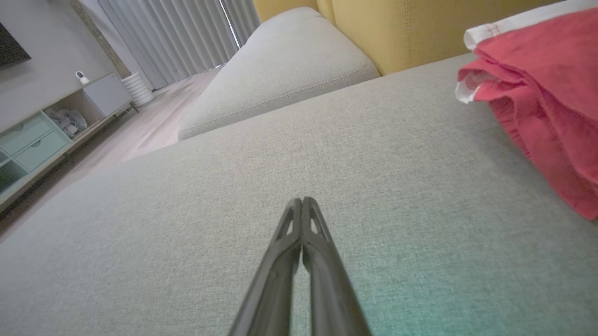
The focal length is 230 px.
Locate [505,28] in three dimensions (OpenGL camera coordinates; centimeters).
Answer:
(14.7, 11.3, -15.5)

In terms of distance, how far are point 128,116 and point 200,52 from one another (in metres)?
1.412

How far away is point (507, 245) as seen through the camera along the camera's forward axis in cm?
12.0

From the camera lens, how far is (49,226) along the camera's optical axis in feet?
1.064

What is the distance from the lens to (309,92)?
1.752ft

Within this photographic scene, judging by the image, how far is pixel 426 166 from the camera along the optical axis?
17.2 centimetres

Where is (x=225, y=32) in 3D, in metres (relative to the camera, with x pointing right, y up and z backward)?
(-1.044, 2.179, -3.193)

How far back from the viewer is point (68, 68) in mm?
2357

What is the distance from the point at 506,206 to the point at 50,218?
559 millimetres

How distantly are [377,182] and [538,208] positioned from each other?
93 mm

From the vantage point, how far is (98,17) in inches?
112.90

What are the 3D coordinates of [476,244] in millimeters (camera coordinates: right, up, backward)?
(98, -32, -125)

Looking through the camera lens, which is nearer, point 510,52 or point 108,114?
point 510,52

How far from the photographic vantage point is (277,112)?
0.359m

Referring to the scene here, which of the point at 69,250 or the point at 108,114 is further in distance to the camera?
the point at 108,114

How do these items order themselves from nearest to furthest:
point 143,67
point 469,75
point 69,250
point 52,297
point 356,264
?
point 356,264
point 469,75
point 52,297
point 69,250
point 143,67

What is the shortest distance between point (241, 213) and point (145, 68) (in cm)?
442.8

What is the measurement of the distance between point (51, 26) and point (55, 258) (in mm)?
3598

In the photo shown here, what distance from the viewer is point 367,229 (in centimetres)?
15.1

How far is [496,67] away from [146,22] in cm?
431.6

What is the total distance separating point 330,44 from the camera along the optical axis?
0.665 meters

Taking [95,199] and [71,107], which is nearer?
[95,199]

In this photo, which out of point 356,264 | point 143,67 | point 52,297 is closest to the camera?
point 356,264
